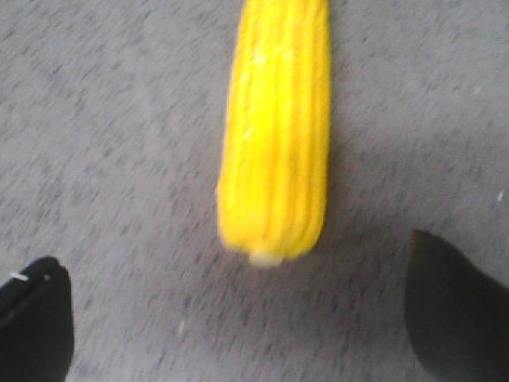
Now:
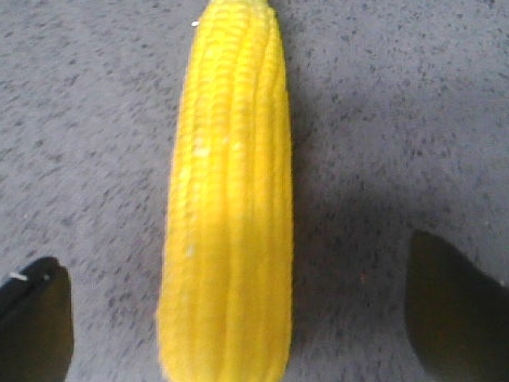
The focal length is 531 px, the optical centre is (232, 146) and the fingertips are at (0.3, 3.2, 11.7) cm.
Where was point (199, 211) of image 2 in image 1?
[255, 105]
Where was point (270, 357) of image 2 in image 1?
[308, 216]
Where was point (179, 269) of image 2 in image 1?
[239, 147]
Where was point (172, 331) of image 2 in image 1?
[233, 193]
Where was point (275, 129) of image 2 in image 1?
[318, 48]
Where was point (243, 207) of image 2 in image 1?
[291, 103]
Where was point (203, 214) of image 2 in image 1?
[259, 107]
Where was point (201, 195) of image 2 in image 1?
[257, 93]
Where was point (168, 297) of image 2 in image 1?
[228, 170]
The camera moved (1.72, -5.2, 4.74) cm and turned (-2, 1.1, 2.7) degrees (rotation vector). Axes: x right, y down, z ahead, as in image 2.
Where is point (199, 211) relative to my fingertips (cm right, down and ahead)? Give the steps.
In image 1: (255, 105)
Lens distortion: small
Corrected for the turn = (255, 105) rotated by (2, -1.1, -2.7) degrees = (242, 86)
Disparity in y = 86 - 211 = -125 px
Pixels from centre = 86 - 146 = -60 px
Depth = (focal length * move down - pixels from centre * move ahead) / disparity = (531 * (-5.2) - (-60) * 4.74) / (-125) = (-2761.2 - (-284.4)) / (-125) = -2476.8 / (-125) = 19.8 cm
Right of the camera = (x - centre x) * depth / focal length = (199 - 232) * 19.8 / 531 = -1.2 cm
Down from the camera = (y - centre y) * depth / focal length = (211 - 146) * 19.8 / 531 = 2.4 cm
Offset = (right, down, depth) - fingertips = (-1.2, 2.4, 19.8) - (0.3, 3.2, 11.7) = (-1.5, -0.8, 8.1) cm
Is that point where the fingertips would close? no
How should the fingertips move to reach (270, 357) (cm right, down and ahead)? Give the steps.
In image 1: (308, 216)
Lens distortion: small
Corrected for the turn = (308, 216) rotated by (2, -1.1, -2.7) degrees = (300, 194)
Disparity in y = 194 - 357 = -163 px
Pixels from centre = 194 - 146 = 48 px
Depth = (focal length * move down - pixels from centre * move ahead) / disparity = (531 * (-5.2) - 48 * 4.74) / (-163) = (-2761.2 - 227.52) / (-163) = -2988.72 / (-163) = 18.3 cm
Right of the camera = (x - centre x) * depth / focal length = (270 - 232) * 18.3 / 531 = 1.3 cm
Down from the camera = (y - centre y) * depth / focal length = (357 - 146) * 18.3 / 531 = 7.3 cm
Offset = (right, down, depth) - fingertips = (1.3, 7.3, 18.3) - (0.3, 3.2, 11.7) = (1.0, 4.1, 6.6) cm
Is that point where the fingertips would close? no
